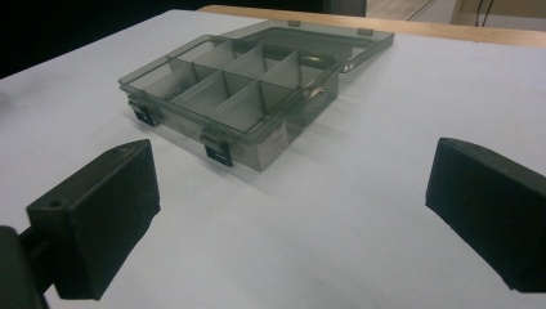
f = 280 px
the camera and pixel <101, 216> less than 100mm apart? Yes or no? Yes
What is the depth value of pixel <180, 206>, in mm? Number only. 207
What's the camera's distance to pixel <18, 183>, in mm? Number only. 258
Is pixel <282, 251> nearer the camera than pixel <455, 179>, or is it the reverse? pixel <455, 179>
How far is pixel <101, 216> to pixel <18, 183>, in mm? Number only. 276
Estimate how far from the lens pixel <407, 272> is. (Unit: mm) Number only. 146
